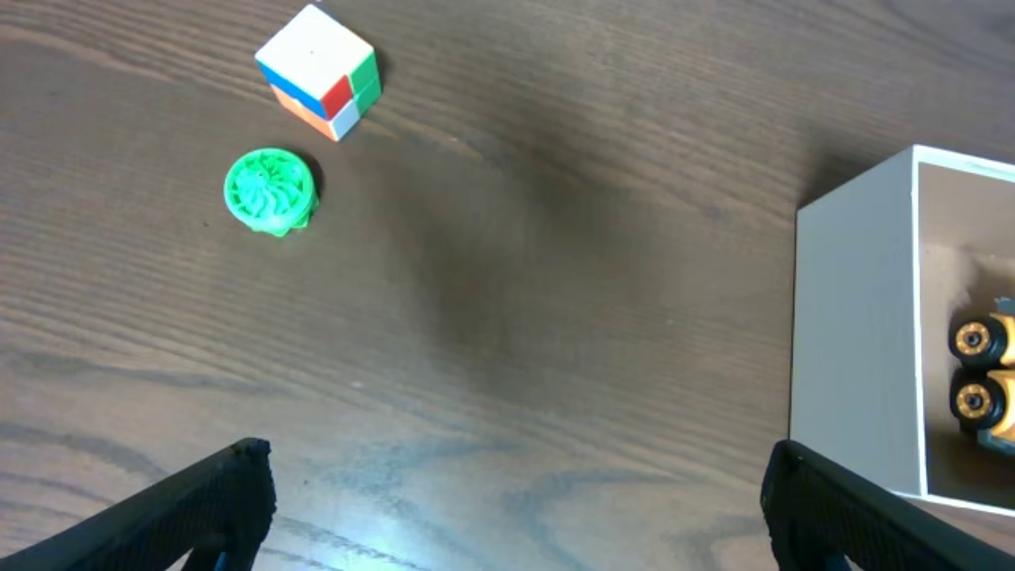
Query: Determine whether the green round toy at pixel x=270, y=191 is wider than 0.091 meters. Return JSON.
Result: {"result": false}
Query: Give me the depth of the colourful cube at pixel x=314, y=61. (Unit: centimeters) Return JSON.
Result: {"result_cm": 30.6}
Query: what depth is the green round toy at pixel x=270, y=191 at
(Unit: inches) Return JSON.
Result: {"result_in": 12.3}
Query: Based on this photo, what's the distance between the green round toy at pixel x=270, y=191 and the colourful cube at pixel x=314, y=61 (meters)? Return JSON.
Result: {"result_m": 0.082}
